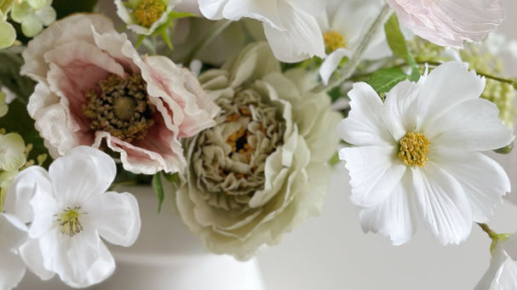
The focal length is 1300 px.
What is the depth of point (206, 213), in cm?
64.0
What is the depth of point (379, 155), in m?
0.57
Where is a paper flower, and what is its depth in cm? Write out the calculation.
Position in the image: (258, 155)
Edges: (229, 253), (277, 61)
Size in the image = sqrt((277 - 229)^2 + (253 - 61)^2) = 198 px
Physical size: about 9.8 cm
Distance = focal length * physical size / size in the image = 1300 * 9.8 / 198 = 64.3 cm
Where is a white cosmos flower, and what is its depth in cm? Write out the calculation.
Position in the image: (425, 156)
Edges: (403, 242), (449, 62)
Size in the image = sqrt((449 - 403)^2 + (242 - 62)^2) = 186 px
Physical size: about 8.1 cm
Distance = focal length * physical size / size in the image = 1300 * 8.1 / 186 = 56.6 cm
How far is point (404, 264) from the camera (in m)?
0.81
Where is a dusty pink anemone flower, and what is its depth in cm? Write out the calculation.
Position in the image: (112, 95)
Edges: (25, 51), (194, 134)
Size in the image = sqrt((194 - 25)^2 + (134 - 51)^2) = 188 px
Physical size: about 9.0 cm
Distance = focal length * physical size / size in the image = 1300 * 9.0 / 188 = 62.2 cm
